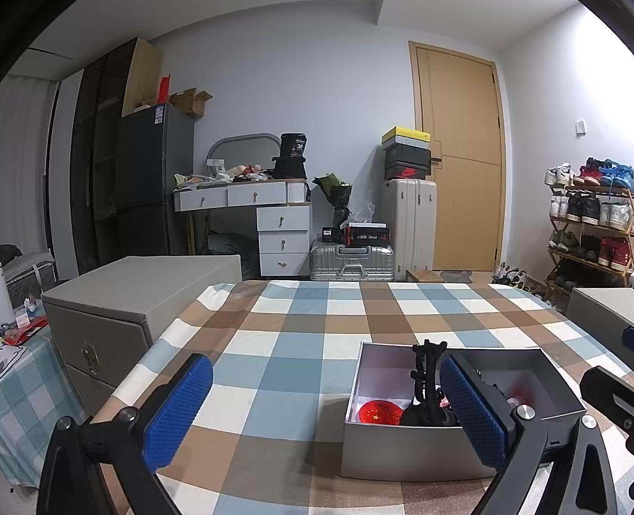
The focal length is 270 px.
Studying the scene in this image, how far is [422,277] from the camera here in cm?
148.4

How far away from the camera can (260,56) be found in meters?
1.839

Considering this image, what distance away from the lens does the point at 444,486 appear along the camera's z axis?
121mm

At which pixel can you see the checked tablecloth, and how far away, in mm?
[282,358], 305 mm

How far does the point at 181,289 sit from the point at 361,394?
13.09 inches

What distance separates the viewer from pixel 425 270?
1.629 m

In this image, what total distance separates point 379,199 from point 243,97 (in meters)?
1.453

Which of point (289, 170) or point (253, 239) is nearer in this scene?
point (289, 170)

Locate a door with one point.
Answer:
[460, 166]

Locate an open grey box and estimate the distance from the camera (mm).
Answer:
[412, 452], 123 mm

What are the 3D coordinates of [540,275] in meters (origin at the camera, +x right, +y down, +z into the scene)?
(1.770, 0.097, 1.581)

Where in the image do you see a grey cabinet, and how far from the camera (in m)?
[120,306], 0.335 m

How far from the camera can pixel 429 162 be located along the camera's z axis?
1.981 m

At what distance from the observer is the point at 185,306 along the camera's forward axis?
0.409 m

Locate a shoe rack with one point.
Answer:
(595, 227)

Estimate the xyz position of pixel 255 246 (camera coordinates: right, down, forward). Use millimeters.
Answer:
(-465, -88, 2017)

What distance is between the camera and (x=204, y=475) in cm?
13.7

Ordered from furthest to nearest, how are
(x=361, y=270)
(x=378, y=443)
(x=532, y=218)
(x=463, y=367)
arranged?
(x=532, y=218)
(x=361, y=270)
(x=378, y=443)
(x=463, y=367)

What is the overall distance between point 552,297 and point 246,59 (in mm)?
3011

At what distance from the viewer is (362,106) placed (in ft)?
6.303

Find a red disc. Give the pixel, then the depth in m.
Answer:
[380, 412], 0.200 m

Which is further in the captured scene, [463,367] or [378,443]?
[378,443]

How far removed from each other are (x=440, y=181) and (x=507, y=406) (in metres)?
2.315
